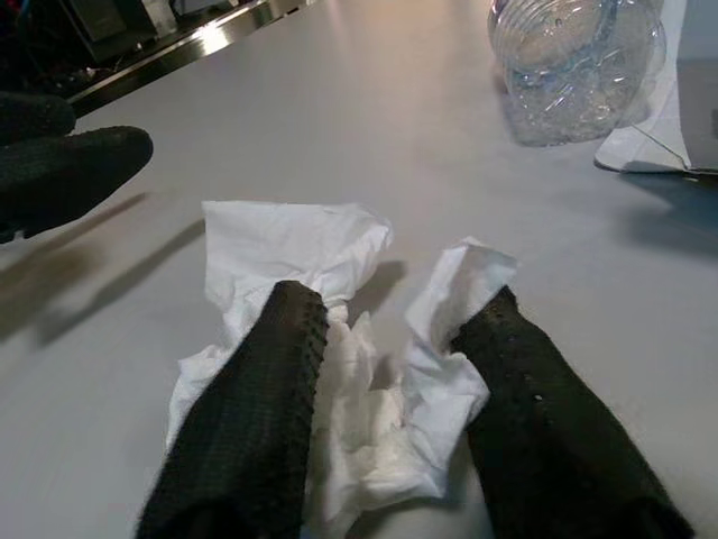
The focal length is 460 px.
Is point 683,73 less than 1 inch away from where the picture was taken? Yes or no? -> no
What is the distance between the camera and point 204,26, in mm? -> 991 millimetres
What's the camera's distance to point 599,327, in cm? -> 9.3 centimetres
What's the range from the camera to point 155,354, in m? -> 0.134 metres
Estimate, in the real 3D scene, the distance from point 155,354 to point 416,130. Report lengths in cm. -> 14.3 centimetres
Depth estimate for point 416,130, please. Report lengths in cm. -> 20.6 centimetres
